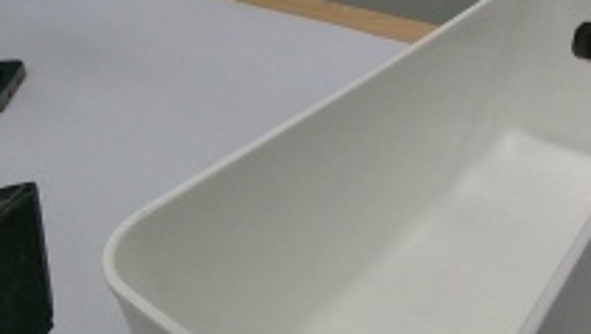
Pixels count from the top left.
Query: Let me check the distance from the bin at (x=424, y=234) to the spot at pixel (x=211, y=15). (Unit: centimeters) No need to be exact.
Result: 37
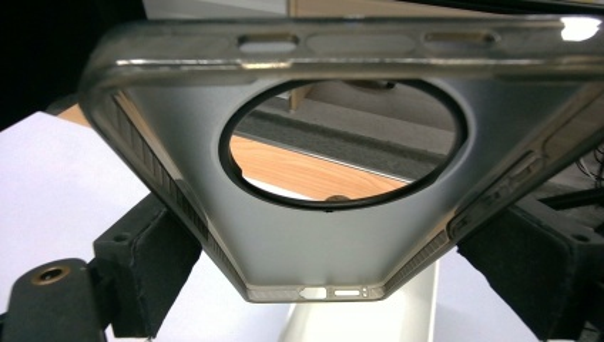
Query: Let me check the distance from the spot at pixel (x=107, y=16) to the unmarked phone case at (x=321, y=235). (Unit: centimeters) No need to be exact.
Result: 147
